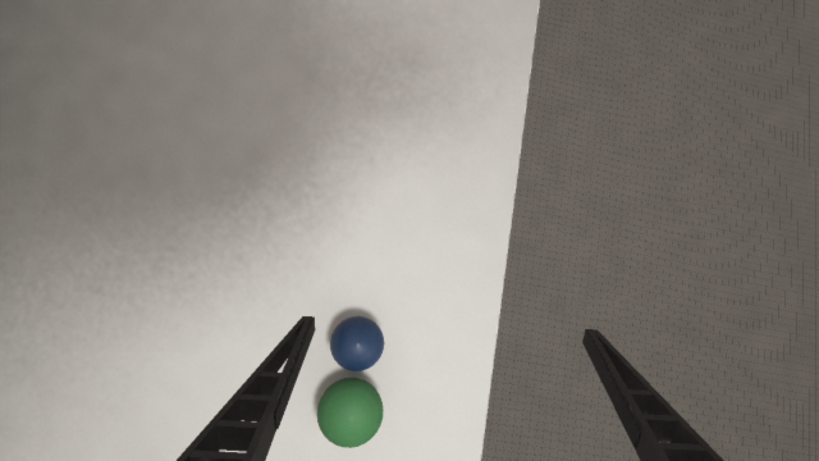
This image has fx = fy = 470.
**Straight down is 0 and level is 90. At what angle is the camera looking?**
13 degrees

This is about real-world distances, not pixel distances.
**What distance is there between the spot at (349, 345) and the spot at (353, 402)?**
5 cm

